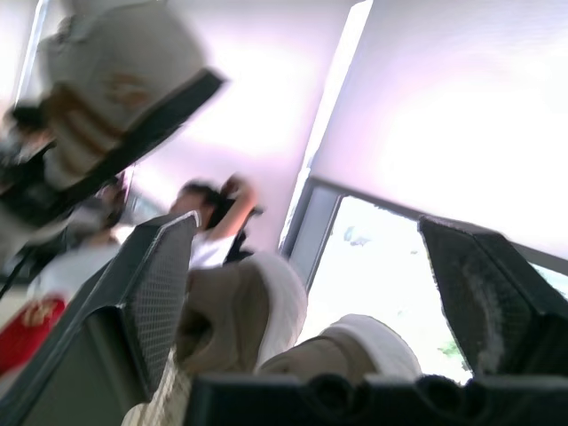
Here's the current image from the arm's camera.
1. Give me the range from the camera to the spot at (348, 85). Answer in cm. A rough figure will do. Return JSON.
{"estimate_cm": 119}
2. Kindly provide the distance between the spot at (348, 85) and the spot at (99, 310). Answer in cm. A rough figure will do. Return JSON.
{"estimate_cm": 124}
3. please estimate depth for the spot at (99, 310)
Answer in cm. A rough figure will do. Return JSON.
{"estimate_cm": 6}
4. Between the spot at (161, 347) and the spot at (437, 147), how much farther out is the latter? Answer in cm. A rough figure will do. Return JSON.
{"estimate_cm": 89}
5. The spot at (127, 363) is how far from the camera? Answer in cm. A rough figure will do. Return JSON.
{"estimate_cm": 7}
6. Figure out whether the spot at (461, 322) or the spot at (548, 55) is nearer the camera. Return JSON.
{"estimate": "spot at (461, 322)"}
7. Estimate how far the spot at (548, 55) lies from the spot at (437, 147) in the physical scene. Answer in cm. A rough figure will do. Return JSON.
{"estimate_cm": 31}
